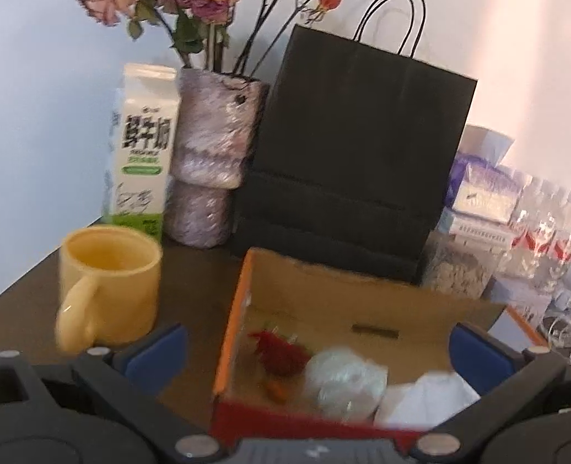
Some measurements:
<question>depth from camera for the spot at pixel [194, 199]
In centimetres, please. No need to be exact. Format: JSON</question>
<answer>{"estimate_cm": 56}</answer>
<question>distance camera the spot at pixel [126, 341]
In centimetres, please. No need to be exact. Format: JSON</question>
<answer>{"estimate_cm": 35}</answer>
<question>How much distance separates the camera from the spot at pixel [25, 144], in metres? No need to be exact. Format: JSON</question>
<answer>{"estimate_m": 0.66}</answer>
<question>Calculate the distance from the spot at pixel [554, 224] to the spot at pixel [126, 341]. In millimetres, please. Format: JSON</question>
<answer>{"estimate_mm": 672}</answer>
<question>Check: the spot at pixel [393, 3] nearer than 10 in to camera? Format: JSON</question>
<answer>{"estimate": false}</answer>
